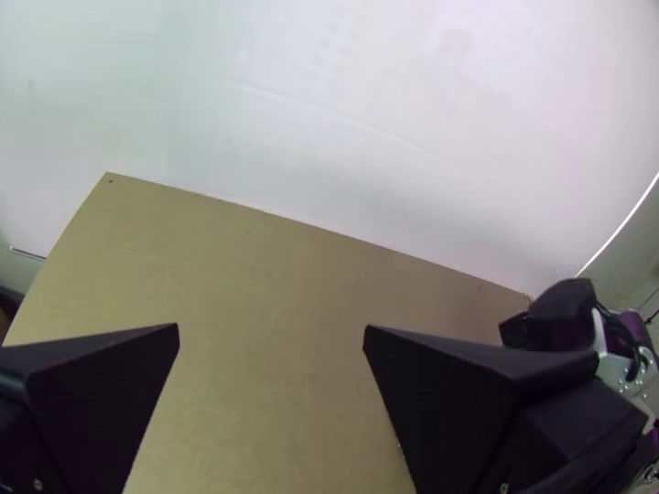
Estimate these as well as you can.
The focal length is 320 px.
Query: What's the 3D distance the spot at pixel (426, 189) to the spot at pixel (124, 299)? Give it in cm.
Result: 58.0 cm
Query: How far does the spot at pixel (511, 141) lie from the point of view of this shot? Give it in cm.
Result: It's roughly 55.0 cm from the lens.
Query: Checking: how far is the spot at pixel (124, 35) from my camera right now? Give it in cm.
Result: Depth: 33.9 cm.
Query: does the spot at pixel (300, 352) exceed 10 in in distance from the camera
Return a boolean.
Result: true
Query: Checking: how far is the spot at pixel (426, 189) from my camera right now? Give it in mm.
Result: Somewhere near 627 mm.
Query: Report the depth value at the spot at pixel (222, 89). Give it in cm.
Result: The depth is 44.5 cm.
